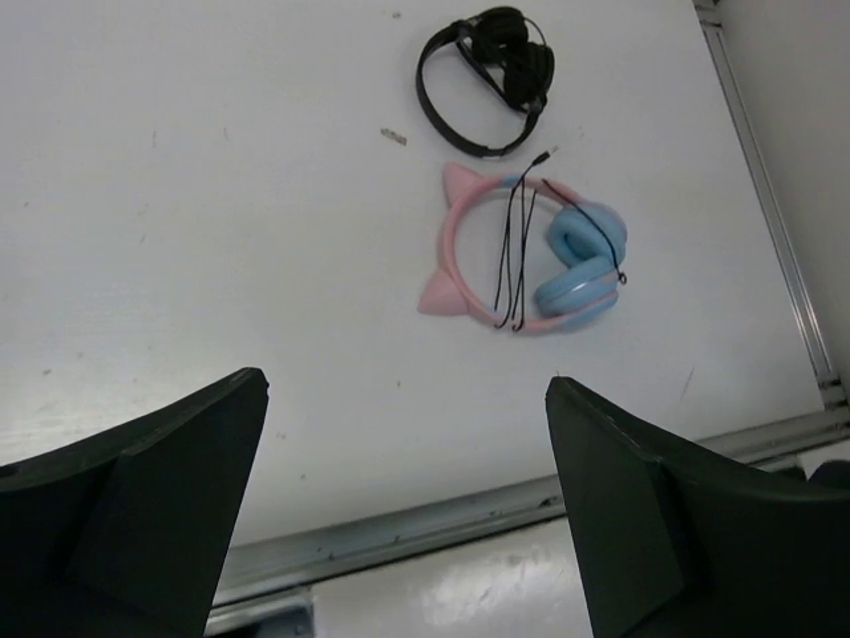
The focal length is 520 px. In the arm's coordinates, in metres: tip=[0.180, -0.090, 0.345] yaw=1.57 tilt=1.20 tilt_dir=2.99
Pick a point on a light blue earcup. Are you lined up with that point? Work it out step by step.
Light blue earcup: at (579, 293)
Where the gripper would land, going straight down: (284, 446)
Offset right in the picture ≈ 0.265 m
Offset up in the picture ≈ 0.151 m
Picture right, in the arm's axes = (cos(yaw), sin(yaw)) = (cos(1.57), sin(1.57)) = (0.001, 1.000)
Picture up, in the arm's axes = (-sin(yaw), cos(yaw)) = (-1.000, 0.001)
Move = offset right × picture right + offset up × picture up = 0.265 × (0.001, 1.000) + 0.151 × (-1.000, 0.001) = (-0.151, 0.265) m
New position = tip + move = (0.180, -0.090) + (-0.151, 0.265) = (0.029, 0.175) m
Length of the move = √((-0.151)² + 0.265²) = 0.305 m
Lined up (within 0.02 m)? 0.305 ≥ 0.02, so no
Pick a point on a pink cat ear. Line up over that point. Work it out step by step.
Pink cat ear: at (441, 299)
Where the gripper would land, going straight down: (284, 446)
Offset right in the picture ≈ 0.143 m
Offset up in the picture ≈ 0.149 m
Picture right, in the arm's axes = (cos(yaw), sin(yaw)) = (cos(1.57), sin(1.57)) = (0.001, 1.000)
Picture up, in the arm's axes = (-sin(yaw), cos(yaw)) = (-1.000, 0.001)
Move = offset right × picture right + offset up × picture up = 0.143 × (0.001, 1.000) + 0.149 × (-1.000, 0.001) = (-0.149, 0.143) m
New position = tip + move = (0.180, -0.090) + (-0.149, 0.143) = (0.031, 0.053) m
Length of the move = √((-0.149)² + 0.143²) = 0.207 m
Lined up before moving (within 0.02 m)? 0.207 ≥ 0.02, so no
